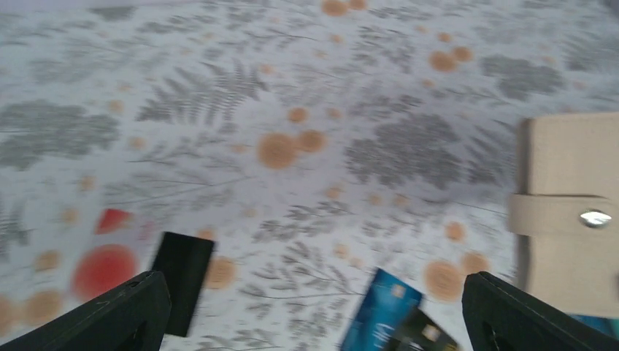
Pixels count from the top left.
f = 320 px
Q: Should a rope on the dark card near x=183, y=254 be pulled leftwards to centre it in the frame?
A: no
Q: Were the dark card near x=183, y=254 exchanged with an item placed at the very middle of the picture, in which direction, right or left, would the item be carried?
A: left
